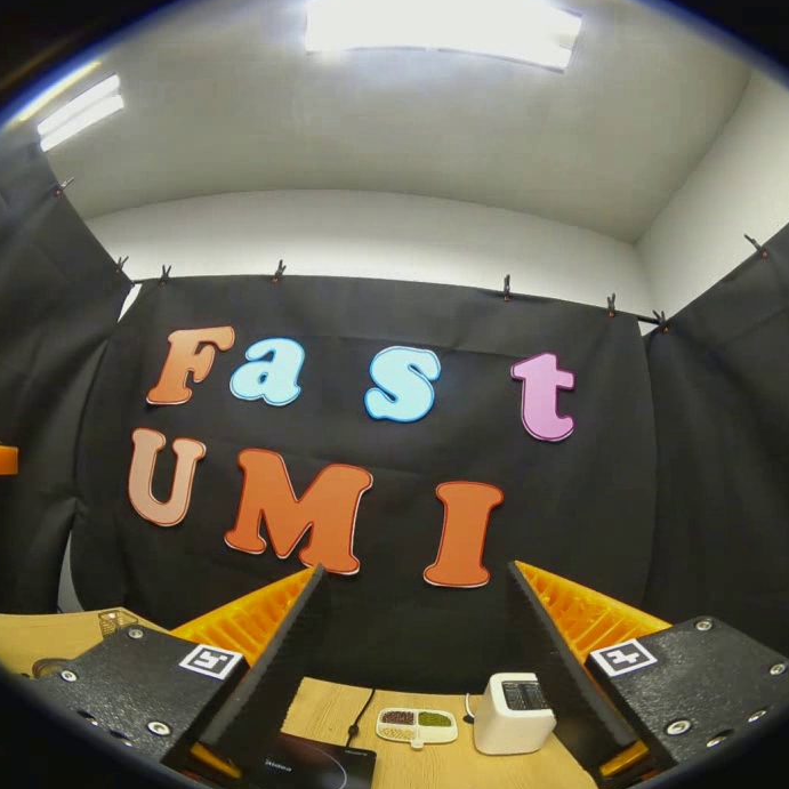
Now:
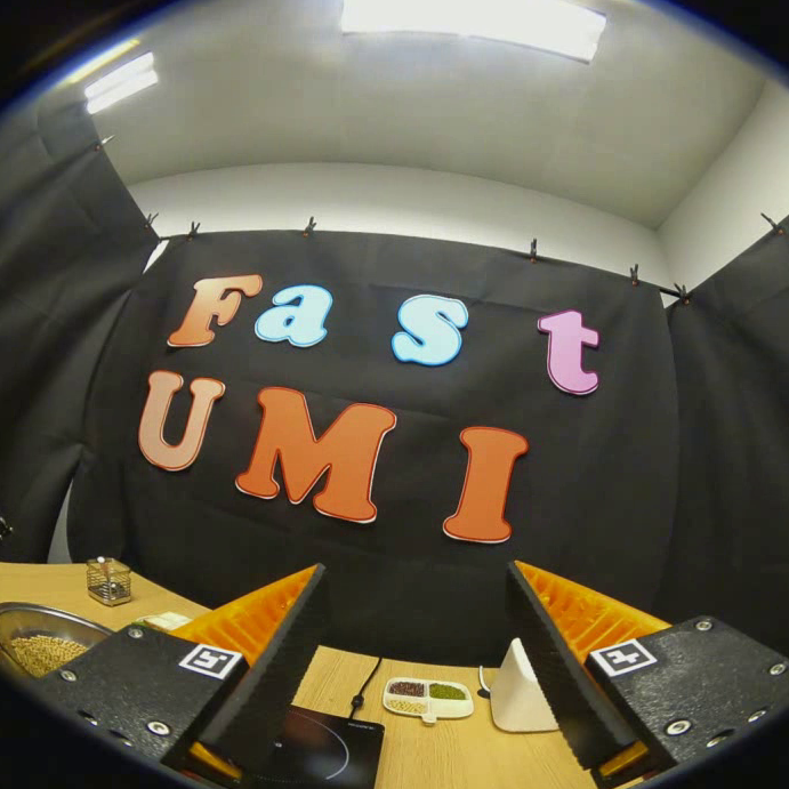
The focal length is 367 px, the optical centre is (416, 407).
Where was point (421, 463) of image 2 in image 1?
[399, 518]
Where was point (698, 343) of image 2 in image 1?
[677, 373]
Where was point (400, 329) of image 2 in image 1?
[372, 385]
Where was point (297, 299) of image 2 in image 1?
[270, 354]
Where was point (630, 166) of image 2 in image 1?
[607, 180]
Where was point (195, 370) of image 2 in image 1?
[176, 429]
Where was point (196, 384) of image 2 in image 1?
[178, 444]
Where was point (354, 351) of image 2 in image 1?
[328, 408]
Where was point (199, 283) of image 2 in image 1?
[173, 335]
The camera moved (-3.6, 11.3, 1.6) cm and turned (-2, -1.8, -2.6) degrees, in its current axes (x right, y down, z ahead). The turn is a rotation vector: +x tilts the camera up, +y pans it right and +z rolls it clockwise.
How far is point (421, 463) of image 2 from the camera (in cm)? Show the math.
Match in image 1: (399, 518)
Lens distortion: too large to triangulate
Estimated depth ~ 76.5 cm
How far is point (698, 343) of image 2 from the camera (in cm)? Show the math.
Match in image 1: (677, 373)
Lens distortion: too large to triangulate
Estimated depth ~ 82.2 cm
